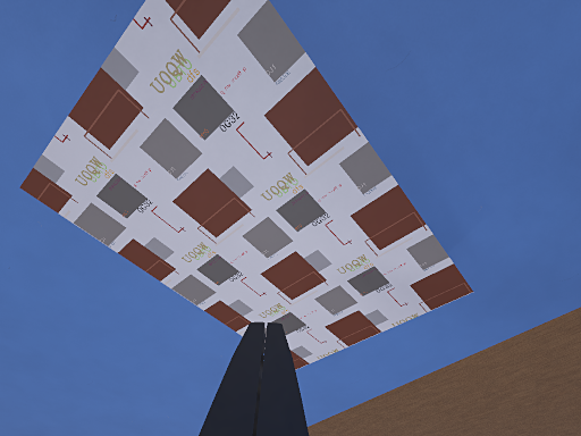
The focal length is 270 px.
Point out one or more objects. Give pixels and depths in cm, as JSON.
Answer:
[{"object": "book", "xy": [242, 181], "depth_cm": 12.7}]

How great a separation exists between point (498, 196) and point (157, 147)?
19.4 cm

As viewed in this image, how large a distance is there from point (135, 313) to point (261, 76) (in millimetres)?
225

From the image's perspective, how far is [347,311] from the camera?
174 mm

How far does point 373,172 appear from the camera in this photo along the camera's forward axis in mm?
123

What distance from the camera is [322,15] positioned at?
0.389ft

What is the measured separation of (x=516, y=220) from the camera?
0.172 meters

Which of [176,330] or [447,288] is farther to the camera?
[176,330]

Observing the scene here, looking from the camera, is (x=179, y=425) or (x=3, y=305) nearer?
(x=3, y=305)

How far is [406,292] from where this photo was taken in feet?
0.536

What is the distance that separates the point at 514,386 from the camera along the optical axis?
1820mm

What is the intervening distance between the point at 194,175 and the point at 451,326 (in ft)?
0.787

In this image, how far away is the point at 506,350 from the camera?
5.267ft

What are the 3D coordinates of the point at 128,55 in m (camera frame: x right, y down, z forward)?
(-0.061, -0.061, 0.100)

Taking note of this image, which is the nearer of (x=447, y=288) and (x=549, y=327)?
(x=447, y=288)

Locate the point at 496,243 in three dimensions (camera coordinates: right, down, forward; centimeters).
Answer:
(14.1, 1.7, 18.2)

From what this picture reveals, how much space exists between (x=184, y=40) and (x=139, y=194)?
7.3cm

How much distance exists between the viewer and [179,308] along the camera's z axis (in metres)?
0.226
